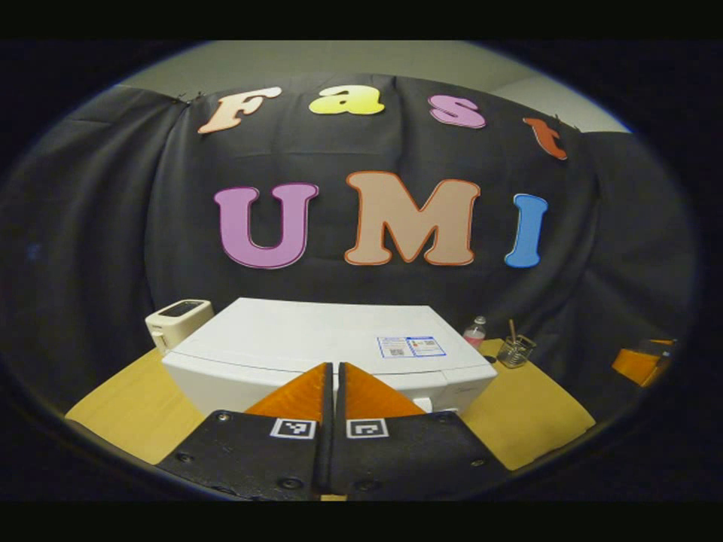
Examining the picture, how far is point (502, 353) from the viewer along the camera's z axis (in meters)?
0.61

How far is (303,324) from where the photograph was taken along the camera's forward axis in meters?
0.36

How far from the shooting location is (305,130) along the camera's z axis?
1.901 feet

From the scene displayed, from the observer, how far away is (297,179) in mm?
597

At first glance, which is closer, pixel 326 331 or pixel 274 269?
pixel 326 331

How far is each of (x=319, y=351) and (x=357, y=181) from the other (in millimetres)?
505

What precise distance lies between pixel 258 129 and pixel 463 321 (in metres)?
0.94

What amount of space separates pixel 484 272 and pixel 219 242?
80.7 centimetres

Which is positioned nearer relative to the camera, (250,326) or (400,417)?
(400,417)

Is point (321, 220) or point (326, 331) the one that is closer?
point (326, 331)

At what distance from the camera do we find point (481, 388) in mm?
250

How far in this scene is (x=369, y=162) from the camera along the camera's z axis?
60.7 centimetres

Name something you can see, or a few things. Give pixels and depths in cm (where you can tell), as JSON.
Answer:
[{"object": "white toaster", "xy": [178, 320], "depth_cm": 45.7}, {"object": "pale wooden table", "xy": [133, 407]}]

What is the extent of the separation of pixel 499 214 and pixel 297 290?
65.4 centimetres

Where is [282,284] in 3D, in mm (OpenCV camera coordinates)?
(-226, 45, 656)

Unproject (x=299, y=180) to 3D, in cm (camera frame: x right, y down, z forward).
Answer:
(-16.4, -28.3, 59.8)

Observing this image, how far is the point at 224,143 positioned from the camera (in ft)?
1.84

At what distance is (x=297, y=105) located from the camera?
0.57m
